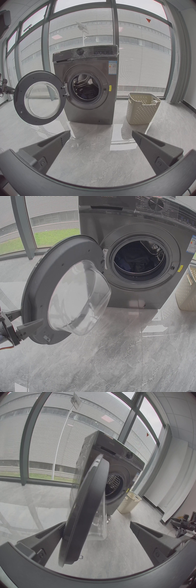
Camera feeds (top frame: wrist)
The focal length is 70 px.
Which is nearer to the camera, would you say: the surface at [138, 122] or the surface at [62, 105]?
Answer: Closer: the surface at [62, 105]
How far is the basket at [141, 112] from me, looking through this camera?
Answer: The basket at [141, 112] sits about 65.4 cm away.
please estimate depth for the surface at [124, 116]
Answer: The surface at [124, 116] sits about 92.2 cm away.
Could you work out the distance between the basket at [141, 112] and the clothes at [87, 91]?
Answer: 65.8 cm
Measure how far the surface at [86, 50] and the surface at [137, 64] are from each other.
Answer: Approximately 108.4 cm.
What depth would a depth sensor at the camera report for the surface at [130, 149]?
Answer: 48.5 cm, roughly.
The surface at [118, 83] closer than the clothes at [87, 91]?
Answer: No
